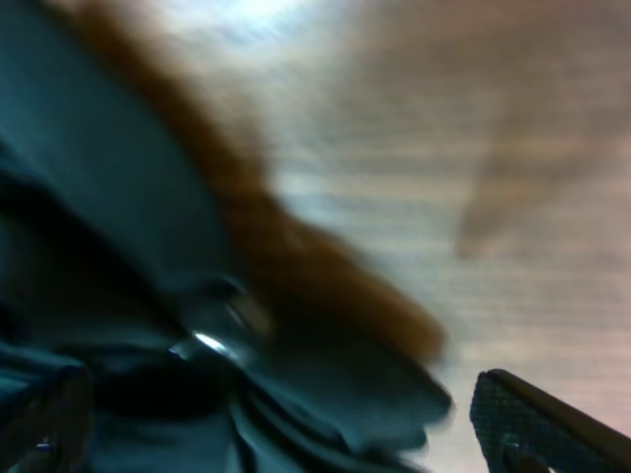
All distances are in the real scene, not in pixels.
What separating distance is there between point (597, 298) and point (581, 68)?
0.07m

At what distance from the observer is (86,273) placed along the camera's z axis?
0.11 meters

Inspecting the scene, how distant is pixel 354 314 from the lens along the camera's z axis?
13.4 cm

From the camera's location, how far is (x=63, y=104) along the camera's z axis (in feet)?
0.30

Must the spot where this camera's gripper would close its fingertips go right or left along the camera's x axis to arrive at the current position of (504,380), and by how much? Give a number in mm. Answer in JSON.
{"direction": "right", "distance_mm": 45}

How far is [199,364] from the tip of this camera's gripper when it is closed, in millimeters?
38

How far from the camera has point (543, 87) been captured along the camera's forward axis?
91 millimetres

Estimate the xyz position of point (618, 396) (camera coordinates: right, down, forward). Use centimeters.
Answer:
(9.9, 5.2, 14.7)

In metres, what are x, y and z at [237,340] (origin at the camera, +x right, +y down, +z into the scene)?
(-0.021, 0.028, 0.115)

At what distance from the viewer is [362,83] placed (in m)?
0.09

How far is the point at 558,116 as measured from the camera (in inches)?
3.70

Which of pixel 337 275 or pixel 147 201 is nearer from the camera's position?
pixel 147 201

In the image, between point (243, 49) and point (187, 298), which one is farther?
point (187, 298)

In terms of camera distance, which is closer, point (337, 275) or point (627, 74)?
point (627, 74)

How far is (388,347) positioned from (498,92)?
0.264 feet

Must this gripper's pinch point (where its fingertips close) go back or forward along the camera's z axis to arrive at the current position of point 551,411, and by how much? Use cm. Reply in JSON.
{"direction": "back", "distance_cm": 2.1}

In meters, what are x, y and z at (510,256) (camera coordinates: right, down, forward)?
(0.051, 0.005, 0.117)

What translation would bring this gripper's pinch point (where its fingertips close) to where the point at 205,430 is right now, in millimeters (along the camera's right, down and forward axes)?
(-26, 26, 35)

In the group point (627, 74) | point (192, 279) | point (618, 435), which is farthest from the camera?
point (192, 279)

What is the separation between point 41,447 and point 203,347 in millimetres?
47

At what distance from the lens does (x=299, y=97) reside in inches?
3.75

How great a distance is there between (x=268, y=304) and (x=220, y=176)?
0.04 metres

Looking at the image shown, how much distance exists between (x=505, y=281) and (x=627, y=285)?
0.100 ft

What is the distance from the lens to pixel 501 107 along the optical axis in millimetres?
94

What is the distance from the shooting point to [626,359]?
0.14 meters

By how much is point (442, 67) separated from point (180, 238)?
0.07 metres

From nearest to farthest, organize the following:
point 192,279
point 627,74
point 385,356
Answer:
point 627,74
point 192,279
point 385,356
